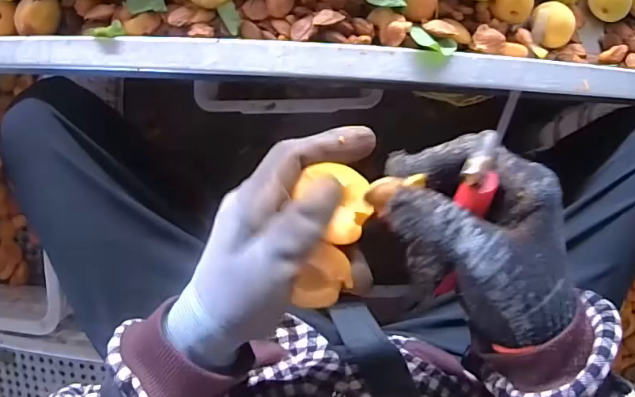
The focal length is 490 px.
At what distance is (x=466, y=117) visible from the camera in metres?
0.782

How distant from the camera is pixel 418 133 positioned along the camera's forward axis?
851mm

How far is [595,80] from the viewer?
341mm

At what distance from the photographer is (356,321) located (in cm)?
38.7

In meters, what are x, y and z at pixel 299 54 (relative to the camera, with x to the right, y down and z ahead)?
(-0.013, -0.102, 0.334)

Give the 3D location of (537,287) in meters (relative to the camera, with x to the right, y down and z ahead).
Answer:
(0.104, 0.046, 0.214)

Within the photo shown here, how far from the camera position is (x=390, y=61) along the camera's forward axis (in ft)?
1.105

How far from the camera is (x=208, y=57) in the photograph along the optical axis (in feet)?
1.081

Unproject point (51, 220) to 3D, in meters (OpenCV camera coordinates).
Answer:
(-0.208, 0.025, 0.343)

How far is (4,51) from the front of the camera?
330mm

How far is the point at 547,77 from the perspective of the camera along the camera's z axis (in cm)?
34.0

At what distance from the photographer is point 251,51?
331mm
